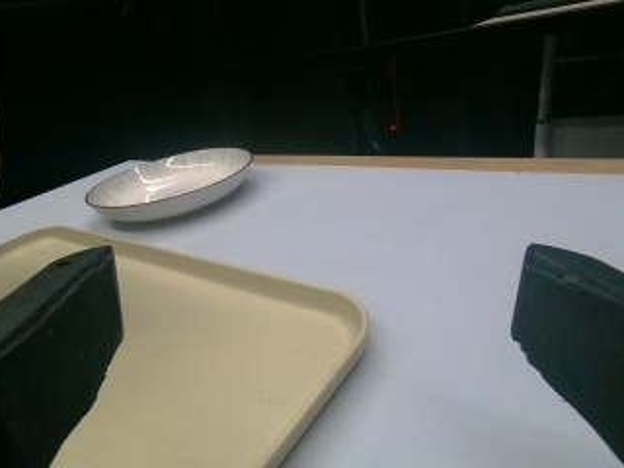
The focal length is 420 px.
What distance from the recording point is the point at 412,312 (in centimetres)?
22.0

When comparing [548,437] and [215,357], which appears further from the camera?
[215,357]

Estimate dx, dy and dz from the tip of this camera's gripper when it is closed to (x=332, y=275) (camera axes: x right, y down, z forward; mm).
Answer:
(12, 17, 151)

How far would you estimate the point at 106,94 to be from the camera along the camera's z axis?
3.174ft

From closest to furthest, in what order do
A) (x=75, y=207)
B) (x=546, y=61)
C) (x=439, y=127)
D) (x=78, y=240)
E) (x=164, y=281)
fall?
(x=164, y=281), (x=78, y=240), (x=75, y=207), (x=546, y=61), (x=439, y=127)

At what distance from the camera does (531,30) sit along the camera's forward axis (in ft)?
3.579

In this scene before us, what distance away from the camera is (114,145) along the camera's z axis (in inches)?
38.78

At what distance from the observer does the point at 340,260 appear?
28.1 centimetres

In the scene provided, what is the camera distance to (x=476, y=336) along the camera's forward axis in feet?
0.652

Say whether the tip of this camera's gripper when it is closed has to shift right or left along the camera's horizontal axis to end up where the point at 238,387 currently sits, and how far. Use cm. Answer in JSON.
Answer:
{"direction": "left", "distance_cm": 3.2}

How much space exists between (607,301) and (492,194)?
0.285 meters

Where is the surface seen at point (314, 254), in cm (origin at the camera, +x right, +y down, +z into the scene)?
(0.1, 1.4, 29.3)

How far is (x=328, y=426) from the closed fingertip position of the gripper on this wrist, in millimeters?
84

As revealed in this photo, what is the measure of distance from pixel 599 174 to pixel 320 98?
4.480 ft

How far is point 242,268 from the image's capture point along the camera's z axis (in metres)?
0.260

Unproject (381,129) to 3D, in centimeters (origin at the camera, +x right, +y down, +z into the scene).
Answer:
(29.6, -45.2, 186.6)

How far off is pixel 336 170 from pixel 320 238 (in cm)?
16.2

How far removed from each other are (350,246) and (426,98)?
1618 mm

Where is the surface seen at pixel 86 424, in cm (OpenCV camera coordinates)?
(-9.8, 8.3, 17.6)

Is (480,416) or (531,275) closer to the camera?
(531,275)

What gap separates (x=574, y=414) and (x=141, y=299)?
23.2 cm

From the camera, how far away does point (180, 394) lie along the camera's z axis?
7.32 inches

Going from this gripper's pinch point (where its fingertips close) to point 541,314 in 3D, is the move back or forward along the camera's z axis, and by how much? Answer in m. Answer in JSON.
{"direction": "back", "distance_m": 0.025}

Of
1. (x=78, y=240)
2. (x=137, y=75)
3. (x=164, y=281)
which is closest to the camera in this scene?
(x=164, y=281)

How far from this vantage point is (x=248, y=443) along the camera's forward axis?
159mm

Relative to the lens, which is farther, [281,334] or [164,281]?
[164,281]

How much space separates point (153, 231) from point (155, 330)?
165 mm
